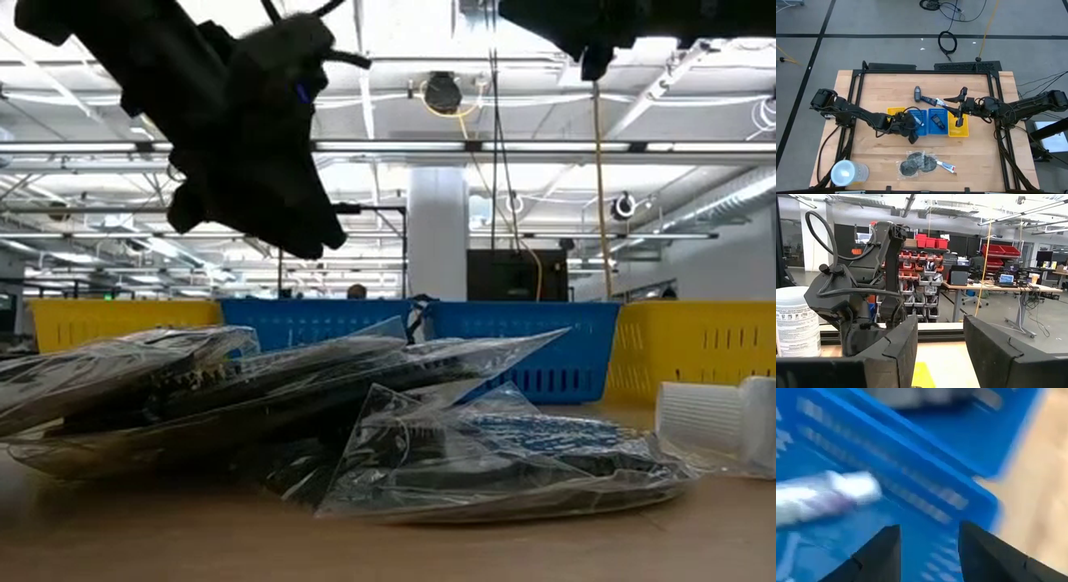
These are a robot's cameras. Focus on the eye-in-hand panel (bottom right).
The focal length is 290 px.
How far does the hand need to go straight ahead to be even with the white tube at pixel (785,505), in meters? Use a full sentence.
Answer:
The fingertips would come level with the white tube at pixel (785,505) after a forward move of 0.055 meters.
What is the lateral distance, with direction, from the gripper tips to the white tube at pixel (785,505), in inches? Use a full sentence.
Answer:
I need to move sideways to line up with the white tube at pixel (785,505), and the move is 3.1 inches left.
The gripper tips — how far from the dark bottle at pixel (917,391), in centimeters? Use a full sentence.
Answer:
The dark bottle at pixel (917,391) sits 14.6 centimeters from the gripper's fingertips.
